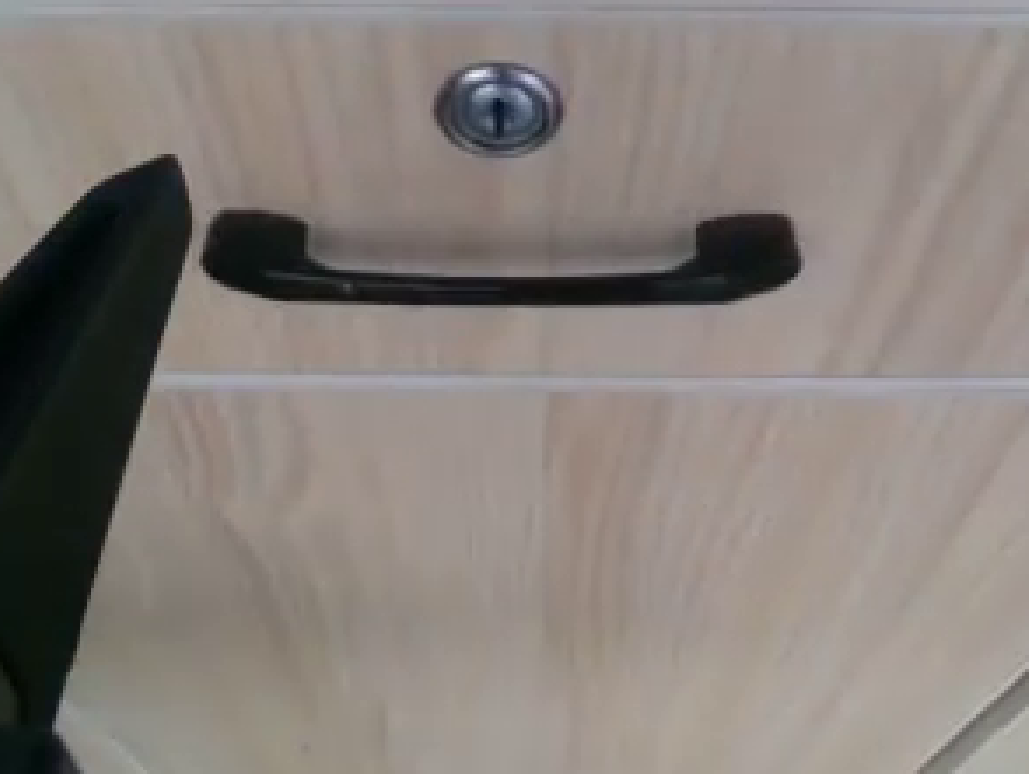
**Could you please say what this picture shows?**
It shows a light wood-grain drawer front with a black handle and a round metal keyhole lock, with a dark gripper finger at the left.

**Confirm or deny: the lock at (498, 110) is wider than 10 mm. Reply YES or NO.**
YES.

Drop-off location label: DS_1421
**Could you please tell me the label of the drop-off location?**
DS_1421

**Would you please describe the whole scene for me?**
The view is filled mostly by a pale wood-grain furniture front, split by a light horizontal line into an upper drawer and a lower panel. The upper drawer has a silver-coloured lock above a black handle. A dark, pointed gripper finger reaches in from the left edge.

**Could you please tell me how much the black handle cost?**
Sorry, the photo can't show that.

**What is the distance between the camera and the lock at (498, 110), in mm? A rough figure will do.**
Approximately 229 mm.

